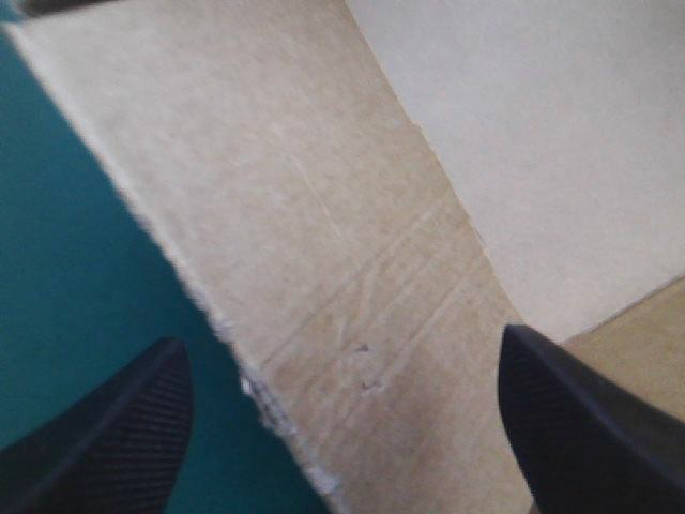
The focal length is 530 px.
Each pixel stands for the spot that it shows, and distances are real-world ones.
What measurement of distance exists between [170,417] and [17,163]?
0.540 feet

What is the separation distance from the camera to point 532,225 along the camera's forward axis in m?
0.222

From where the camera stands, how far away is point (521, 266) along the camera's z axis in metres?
0.224

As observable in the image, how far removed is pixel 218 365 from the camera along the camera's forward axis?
0.236 meters

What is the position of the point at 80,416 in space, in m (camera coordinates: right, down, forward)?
(-0.040, 0.029, 0.084)

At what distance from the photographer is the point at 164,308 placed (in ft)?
0.761

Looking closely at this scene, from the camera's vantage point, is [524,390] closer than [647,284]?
Yes

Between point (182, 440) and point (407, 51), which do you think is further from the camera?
point (407, 51)

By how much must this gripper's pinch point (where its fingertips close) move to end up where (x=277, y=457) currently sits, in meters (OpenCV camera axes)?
(-0.029, 0.072, 0.123)

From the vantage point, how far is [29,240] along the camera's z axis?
22.6 cm

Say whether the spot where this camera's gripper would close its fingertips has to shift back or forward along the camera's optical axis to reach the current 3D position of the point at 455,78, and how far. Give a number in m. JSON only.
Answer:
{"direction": "forward", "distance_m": 0.092}

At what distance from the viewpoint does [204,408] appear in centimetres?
23.8

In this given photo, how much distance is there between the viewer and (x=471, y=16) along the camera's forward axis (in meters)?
0.208

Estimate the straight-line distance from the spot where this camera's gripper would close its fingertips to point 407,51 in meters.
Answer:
0.139

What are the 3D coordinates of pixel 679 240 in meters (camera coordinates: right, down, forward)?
(0.141, 0.004, 0.221)

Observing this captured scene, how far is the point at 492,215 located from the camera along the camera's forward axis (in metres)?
0.221

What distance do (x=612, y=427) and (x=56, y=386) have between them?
234 mm

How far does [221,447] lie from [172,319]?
0.205 ft

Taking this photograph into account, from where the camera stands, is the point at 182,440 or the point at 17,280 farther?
the point at 17,280

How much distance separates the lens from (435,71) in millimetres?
212

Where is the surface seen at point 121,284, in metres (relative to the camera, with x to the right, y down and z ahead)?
(-0.094, 0.023, 0.230)

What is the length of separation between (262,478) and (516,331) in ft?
0.577

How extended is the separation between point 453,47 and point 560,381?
15.4 cm

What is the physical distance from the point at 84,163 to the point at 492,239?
173mm

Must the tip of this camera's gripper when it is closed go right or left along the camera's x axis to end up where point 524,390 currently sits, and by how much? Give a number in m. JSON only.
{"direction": "right", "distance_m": 0.035}
